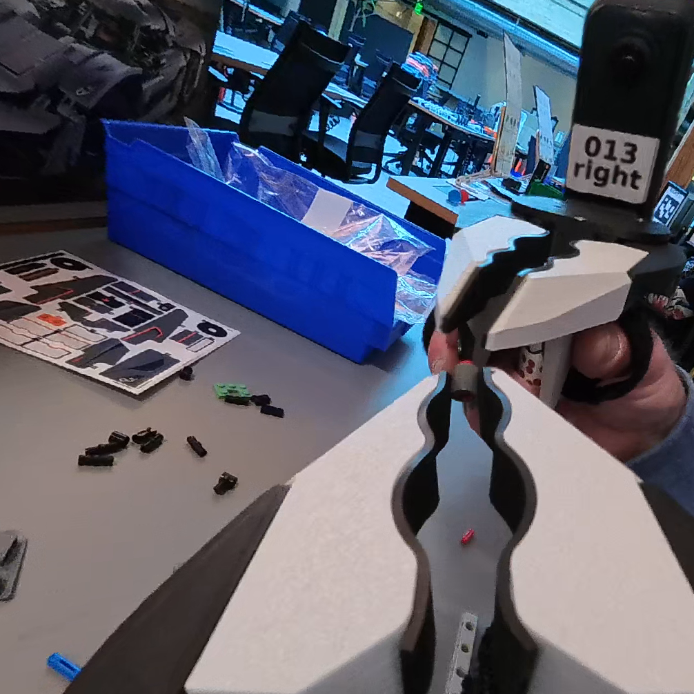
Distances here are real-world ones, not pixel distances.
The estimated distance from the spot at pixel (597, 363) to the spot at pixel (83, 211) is 582 millimeters.
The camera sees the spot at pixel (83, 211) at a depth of 645 millimeters.
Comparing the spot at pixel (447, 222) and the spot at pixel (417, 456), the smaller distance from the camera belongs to the spot at pixel (417, 456).
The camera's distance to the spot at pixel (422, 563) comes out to 76 millimeters.
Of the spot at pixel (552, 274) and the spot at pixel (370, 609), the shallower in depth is the spot at pixel (370, 609).
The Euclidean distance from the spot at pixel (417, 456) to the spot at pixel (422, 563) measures 25 millimeters.
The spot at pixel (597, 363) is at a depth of 189 millimeters.
